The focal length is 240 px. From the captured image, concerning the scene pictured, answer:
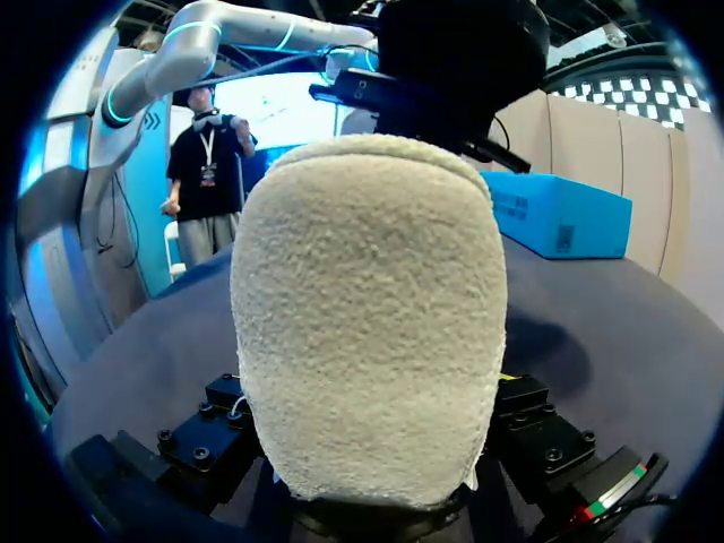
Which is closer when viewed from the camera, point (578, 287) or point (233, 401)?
point (233, 401)

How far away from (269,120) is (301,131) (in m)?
0.274

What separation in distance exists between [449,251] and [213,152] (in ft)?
4.077

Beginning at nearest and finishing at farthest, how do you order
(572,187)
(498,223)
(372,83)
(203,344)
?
(372,83) → (203,344) → (572,187) → (498,223)

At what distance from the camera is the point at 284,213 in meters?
0.048

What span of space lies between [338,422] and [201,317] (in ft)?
0.810

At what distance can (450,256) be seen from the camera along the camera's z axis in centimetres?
4.9

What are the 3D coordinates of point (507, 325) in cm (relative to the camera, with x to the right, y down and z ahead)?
(11.4, 4.2, 18.6)

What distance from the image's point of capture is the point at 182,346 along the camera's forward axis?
161 millimetres

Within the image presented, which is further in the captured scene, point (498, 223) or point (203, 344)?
point (498, 223)

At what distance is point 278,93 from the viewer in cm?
127.2

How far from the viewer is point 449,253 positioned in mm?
49

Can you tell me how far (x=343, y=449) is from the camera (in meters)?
0.045

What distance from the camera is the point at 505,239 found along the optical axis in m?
0.441

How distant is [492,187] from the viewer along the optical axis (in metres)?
0.496

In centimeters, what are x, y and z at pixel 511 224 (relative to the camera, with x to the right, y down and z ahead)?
(27.8, -11.2, 43.2)

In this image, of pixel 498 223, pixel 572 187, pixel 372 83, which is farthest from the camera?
pixel 498 223

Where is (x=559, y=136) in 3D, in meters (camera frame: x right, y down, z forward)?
(1.663, -1.305, 1.412)

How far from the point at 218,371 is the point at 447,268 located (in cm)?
17.9

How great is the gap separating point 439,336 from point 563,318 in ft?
0.720

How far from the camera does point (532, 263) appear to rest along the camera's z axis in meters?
0.316

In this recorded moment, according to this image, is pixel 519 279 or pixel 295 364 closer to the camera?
pixel 295 364

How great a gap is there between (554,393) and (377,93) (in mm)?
205
